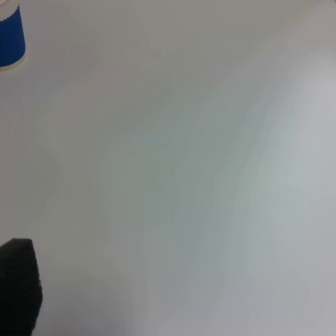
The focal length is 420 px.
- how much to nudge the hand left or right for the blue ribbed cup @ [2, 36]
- 18.3 centimetres left
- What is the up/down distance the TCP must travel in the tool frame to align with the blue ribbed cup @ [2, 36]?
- 4.0 centimetres up
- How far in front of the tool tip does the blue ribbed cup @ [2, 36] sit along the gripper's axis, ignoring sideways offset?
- roughly 29.7 centimetres
